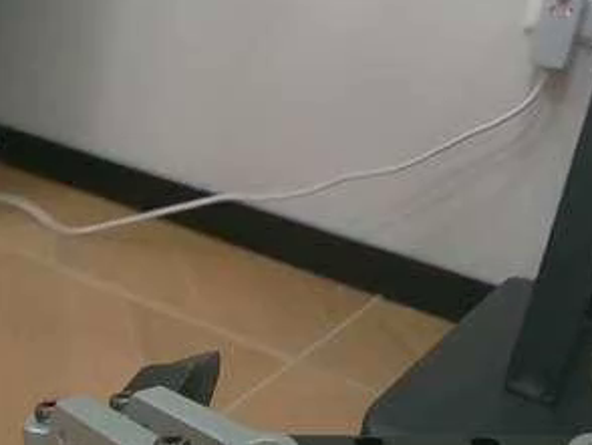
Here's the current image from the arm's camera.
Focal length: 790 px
<question>Find the distance between the spot at (184, 125) and the camera. Answer in mm.</question>
<answer>about 1062 millimetres</answer>
<question>How far into the scene is the spot at (514, 250), counting from the camera (mm)?</question>
<answer>about 889 millimetres</answer>
<question>In three-dimensional space, how far apart are the spot at (3, 413) and the spot at (288, 401) (mm)?</question>
<answer>about 226 millimetres</answer>
<question>distance camera the spot at (288, 401)
Answer in mm.</question>
<answer>about 692 millimetres</answer>
<question>Tell me how far into the scene the spot at (31, 59) sits, measured from the camera. Answer in mm.</question>
<answer>about 1158 millimetres</answer>
<question>Give me the depth of the spot at (3, 413). Answer in mm.</question>
<answer>about 602 millimetres</answer>
